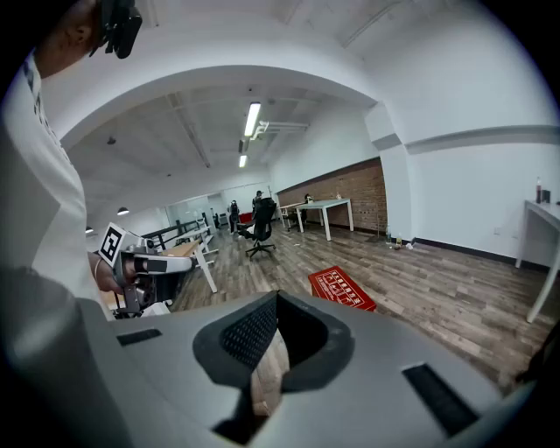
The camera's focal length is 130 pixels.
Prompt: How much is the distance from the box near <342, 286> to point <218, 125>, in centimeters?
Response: 415.2

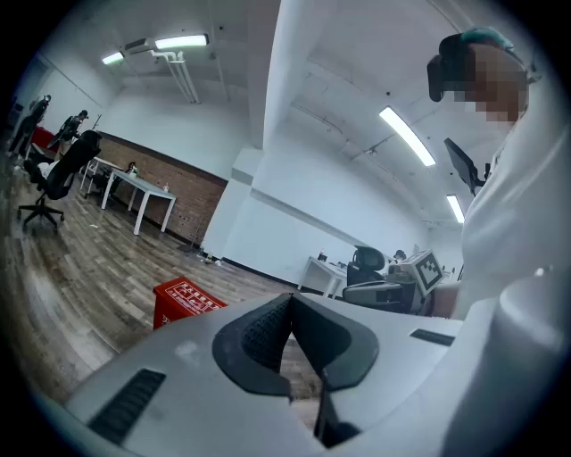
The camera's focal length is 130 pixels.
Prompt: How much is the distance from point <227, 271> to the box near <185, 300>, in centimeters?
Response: 169.8

